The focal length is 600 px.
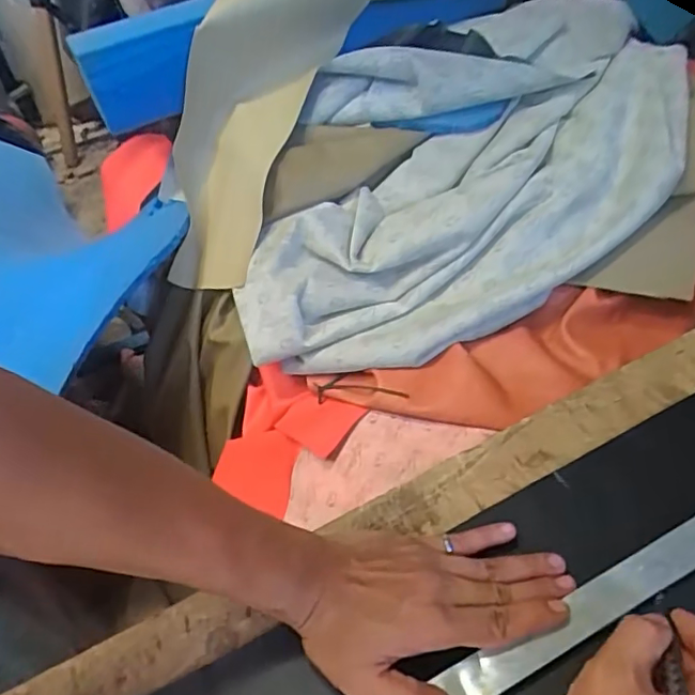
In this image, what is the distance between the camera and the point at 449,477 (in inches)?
18.13

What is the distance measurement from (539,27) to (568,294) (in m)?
0.377

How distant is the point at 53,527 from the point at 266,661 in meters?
0.179

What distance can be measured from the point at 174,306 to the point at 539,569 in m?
0.657

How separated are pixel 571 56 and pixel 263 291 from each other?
0.533 m

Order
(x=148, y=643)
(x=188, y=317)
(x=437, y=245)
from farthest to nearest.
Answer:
(x=188, y=317)
(x=437, y=245)
(x=148, y=643)

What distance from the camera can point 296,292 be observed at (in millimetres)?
690

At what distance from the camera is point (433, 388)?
26.25 inches

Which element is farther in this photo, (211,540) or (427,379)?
(427,379)

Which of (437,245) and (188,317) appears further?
(188,317)

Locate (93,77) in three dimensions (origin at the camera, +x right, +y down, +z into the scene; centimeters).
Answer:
(-34.5, -36.7, 82.6)

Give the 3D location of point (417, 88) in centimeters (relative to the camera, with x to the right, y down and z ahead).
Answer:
(9.2, -34.0, 79.4)

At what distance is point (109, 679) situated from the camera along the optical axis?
0.385 metres

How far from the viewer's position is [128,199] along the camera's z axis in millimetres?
1316

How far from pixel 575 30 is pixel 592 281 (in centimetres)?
35.7

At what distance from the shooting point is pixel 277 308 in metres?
0.682

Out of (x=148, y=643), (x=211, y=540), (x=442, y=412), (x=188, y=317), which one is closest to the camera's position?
(x=211, y=540)

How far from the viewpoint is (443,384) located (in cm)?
66.8

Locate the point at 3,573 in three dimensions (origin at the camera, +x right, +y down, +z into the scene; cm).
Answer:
(-44.0, 29.0, 77.0)

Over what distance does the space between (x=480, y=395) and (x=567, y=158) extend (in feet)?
1.079

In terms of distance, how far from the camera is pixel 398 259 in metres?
0.737

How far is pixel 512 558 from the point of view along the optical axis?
1.335ft
